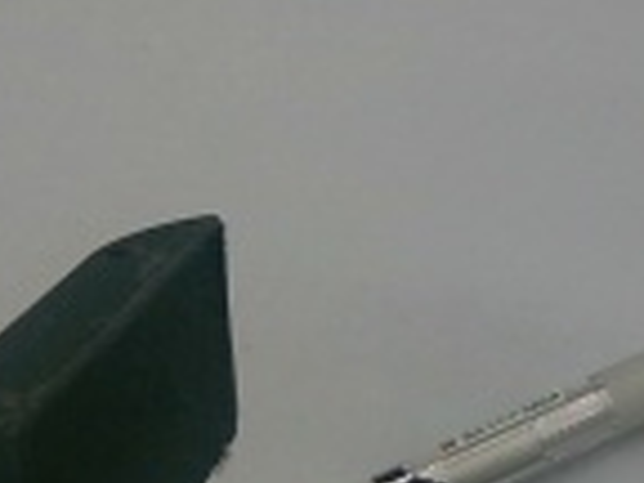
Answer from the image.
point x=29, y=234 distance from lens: 25 cm.
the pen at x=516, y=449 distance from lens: 16 cm.
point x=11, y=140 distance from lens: 27 cm.
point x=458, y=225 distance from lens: 21 cm.
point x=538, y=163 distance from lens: 21 cm.
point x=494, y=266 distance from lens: 20 cm.
